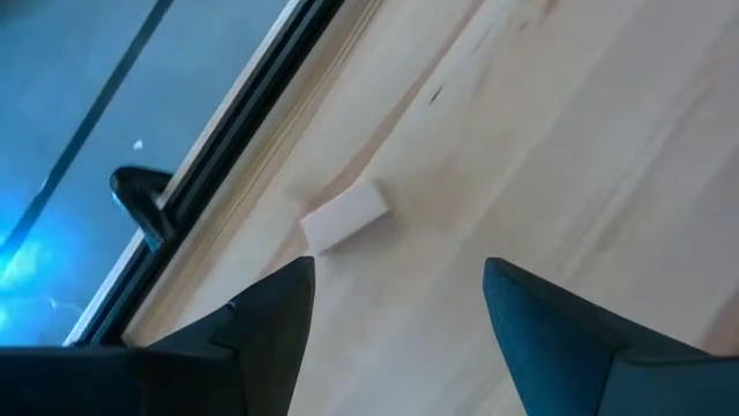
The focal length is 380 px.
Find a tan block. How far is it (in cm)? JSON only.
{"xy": [344, 217], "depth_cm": 26.3}
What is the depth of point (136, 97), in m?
1.528
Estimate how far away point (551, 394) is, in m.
0.075
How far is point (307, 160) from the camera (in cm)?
29.3
